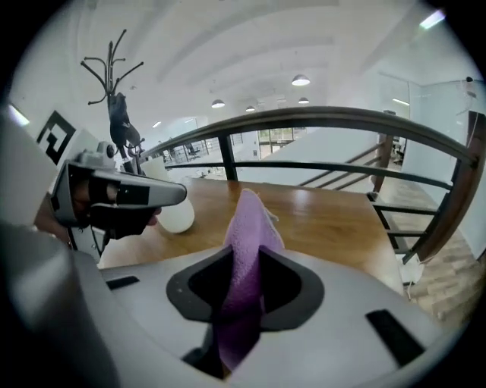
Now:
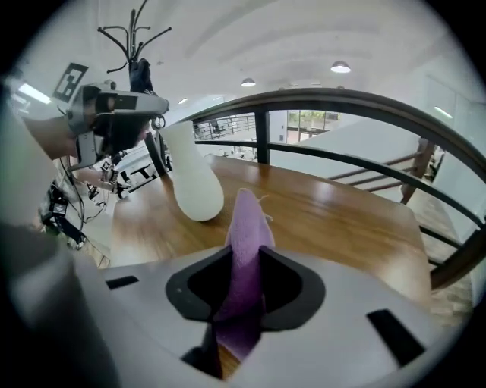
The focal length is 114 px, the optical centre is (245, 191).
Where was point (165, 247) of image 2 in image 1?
[151, 255]
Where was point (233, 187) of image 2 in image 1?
[207, 202]
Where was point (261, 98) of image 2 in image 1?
[222, 126]
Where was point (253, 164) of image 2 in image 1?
[221, 182]
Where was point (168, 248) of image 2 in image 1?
[154, 256]
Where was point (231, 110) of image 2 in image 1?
[199, 136]
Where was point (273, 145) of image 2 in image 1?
[238, 163]
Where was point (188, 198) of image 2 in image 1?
[167, 212]
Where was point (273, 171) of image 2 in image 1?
[238, 185]
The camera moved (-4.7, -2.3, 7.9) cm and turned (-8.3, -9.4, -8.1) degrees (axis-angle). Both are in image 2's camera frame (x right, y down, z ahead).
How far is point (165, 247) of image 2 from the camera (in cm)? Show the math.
In image 1: (151, 255)
Lens distortion: too large to triangulate
Estimated depth ~ 20.3 cm
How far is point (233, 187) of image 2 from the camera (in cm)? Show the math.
In image 1: (207, 202)
Lens distortion: small
With the camera's turn undone = (207, 202) rotated by (8.3, 9.4, 8.1) degrees = (227, 181)
Disparity in x = 227 - 233 = -6 px, too small to triangulate
Estimated depth ~ 36.3 cm
